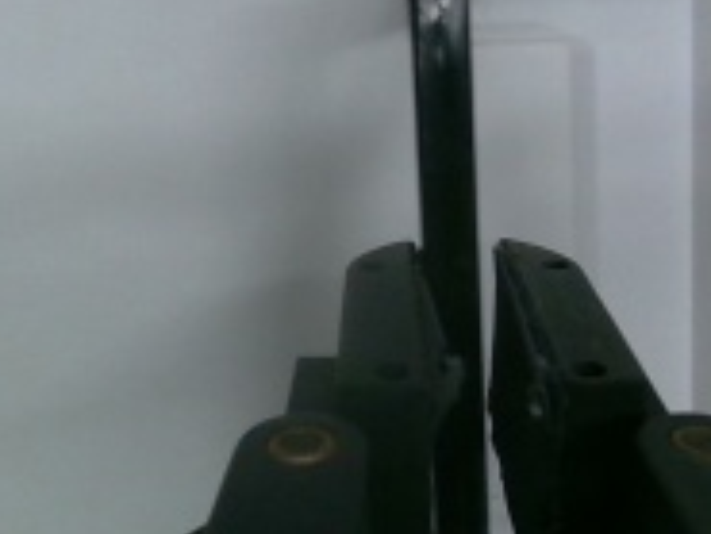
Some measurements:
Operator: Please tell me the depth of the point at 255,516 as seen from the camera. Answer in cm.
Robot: 6.3 centimetres
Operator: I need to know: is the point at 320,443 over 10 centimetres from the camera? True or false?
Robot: false
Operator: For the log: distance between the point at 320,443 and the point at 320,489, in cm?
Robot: 0.6 centimetres
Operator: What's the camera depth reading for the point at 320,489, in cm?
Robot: 6.6 centimetres
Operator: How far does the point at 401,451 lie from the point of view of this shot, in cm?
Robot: 7.8 centimetres
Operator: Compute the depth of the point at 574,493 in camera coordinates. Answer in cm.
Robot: 7.8 centimetres
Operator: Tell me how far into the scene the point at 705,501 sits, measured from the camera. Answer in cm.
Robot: 6.4 centimetres
